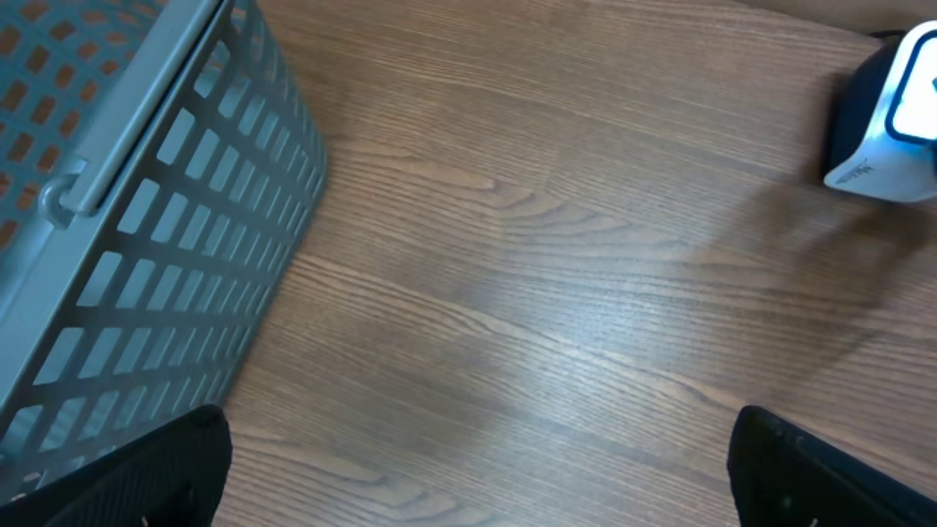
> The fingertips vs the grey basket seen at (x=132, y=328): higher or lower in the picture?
lower
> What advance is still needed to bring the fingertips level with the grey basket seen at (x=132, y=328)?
5.2 inches
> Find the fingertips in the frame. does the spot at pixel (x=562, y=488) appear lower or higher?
lower
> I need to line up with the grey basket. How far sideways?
left: 6.8 inches
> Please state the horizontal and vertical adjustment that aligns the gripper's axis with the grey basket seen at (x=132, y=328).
left: 6.8 inches, down: 2.5 inches
